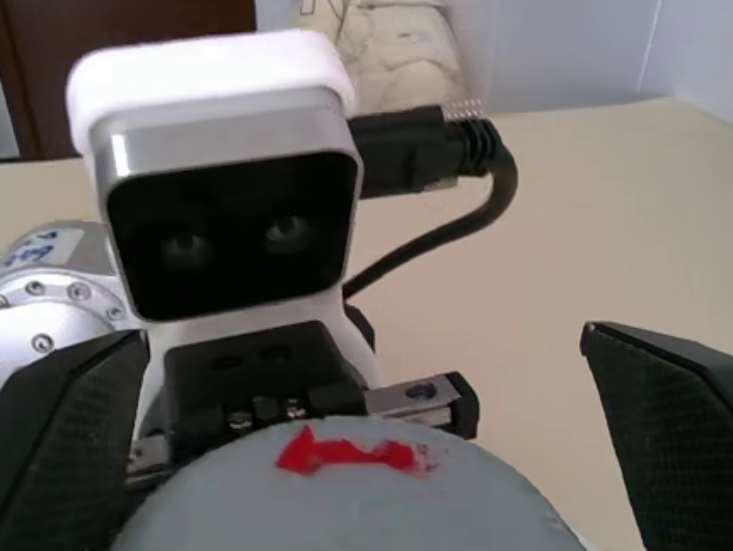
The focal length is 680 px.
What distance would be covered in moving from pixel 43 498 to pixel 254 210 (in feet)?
0.20

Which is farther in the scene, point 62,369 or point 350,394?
point 350,394

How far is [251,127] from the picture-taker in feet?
0.35

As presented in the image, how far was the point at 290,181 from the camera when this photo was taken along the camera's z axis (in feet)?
0.36

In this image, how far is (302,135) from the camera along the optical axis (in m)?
0.11

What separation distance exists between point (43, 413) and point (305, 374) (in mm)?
67

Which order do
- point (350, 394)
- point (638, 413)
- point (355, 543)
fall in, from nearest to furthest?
point (355, 543), point (638, 413), point (350, 394)

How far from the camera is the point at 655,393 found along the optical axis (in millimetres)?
86

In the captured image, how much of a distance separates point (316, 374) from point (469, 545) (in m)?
0.07

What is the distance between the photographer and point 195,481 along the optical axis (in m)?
0.08

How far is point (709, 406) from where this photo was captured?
7.5 centimetres

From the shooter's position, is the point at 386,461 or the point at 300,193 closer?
the point at 386,461

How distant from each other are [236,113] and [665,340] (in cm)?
7.1

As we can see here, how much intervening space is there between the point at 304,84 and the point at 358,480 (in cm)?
6.8

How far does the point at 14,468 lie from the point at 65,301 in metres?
0.13

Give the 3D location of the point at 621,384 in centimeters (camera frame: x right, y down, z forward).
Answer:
(3.5, 1.5, 9.6)

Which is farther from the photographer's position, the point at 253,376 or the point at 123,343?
the point at 253,376

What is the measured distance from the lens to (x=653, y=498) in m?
0.09

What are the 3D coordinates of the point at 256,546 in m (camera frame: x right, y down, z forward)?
(-0.011, 0.028, 0.067)

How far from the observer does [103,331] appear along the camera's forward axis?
0.18m

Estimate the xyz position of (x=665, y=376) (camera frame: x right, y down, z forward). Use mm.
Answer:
(36, 12, 84)

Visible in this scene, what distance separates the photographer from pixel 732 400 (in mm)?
73

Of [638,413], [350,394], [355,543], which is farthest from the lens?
[350,394]
